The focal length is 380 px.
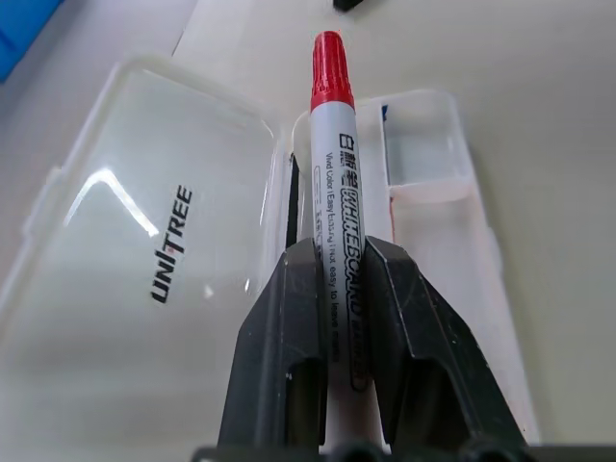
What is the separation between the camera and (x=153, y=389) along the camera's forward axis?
4.98 inches

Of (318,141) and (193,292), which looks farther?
(193,292)

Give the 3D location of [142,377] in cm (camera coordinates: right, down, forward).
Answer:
(-5.4, 4.9, 12.6)

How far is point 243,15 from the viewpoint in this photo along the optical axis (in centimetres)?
32.7

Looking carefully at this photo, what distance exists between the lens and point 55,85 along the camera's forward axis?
1.088 ft

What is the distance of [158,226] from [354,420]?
0.110 m

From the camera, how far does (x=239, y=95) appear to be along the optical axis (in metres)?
0.261

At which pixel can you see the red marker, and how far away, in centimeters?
(332, 164), 9.9 centimeters

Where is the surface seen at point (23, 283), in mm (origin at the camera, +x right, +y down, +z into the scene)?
(-90, 17, 120)

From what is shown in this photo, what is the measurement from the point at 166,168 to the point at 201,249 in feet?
0.132

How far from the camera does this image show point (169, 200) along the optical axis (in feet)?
0.528

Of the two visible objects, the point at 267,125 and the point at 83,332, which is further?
the point at 267,125

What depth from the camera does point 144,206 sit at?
15.4 centimetres

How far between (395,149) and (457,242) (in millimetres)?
64

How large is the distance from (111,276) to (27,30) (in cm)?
38.3

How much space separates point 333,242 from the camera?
89 mm

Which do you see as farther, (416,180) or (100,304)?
(416,180)

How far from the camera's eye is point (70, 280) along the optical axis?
0.419ft
